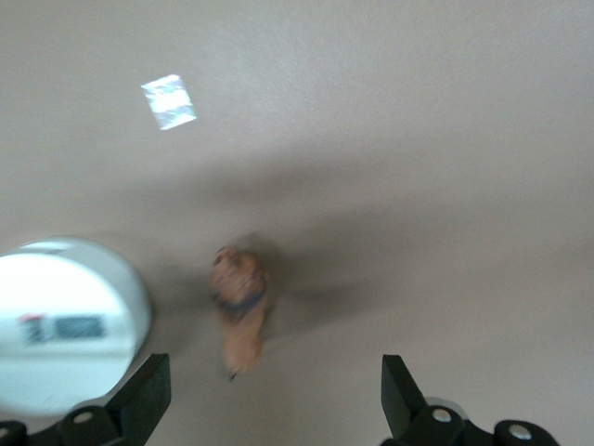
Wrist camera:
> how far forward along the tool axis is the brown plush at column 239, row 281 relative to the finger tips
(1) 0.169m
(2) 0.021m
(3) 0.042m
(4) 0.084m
3
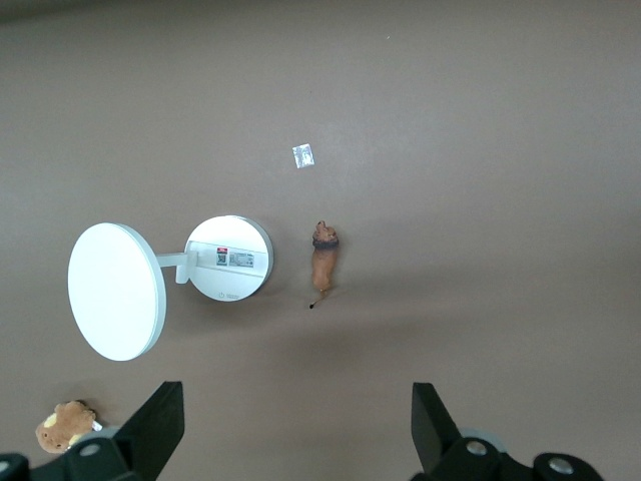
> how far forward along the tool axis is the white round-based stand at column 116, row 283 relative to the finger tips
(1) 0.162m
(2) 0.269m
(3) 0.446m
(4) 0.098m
1
